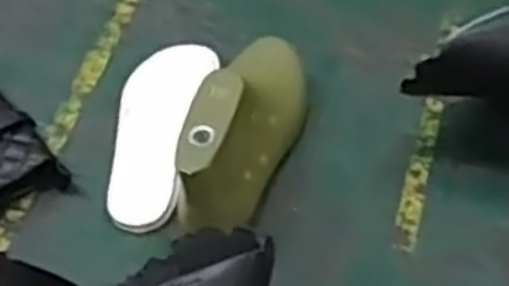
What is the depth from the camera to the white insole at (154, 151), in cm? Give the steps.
Opposite edges: (181, 44), (123, 231)
True size across the line of sight ≈ 14.1 cm
Size in the image = sqrt((181 - 123)^2 + (231 - 44)^2) = 196 px
Focal length ≈ 960 px
Distance from the camera = focal length * true size / size in the image = 960 * 14.1 / 196 = 69.1 cm
